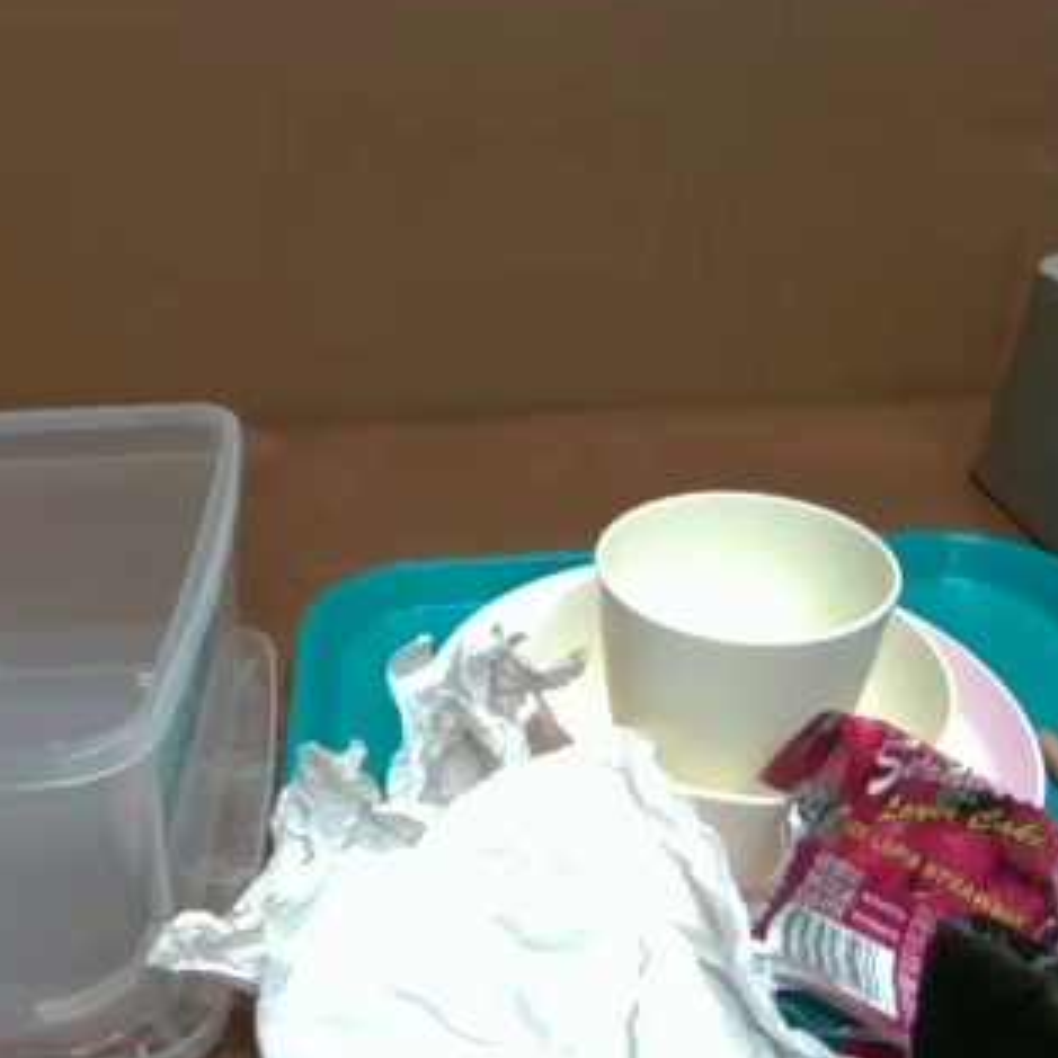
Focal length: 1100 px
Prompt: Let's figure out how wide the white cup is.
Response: It measures about 66mm.

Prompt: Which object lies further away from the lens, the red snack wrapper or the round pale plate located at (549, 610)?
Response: The round pale plate, I'd say.

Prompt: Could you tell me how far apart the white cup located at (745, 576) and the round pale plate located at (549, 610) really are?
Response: My estimate is 107mm.

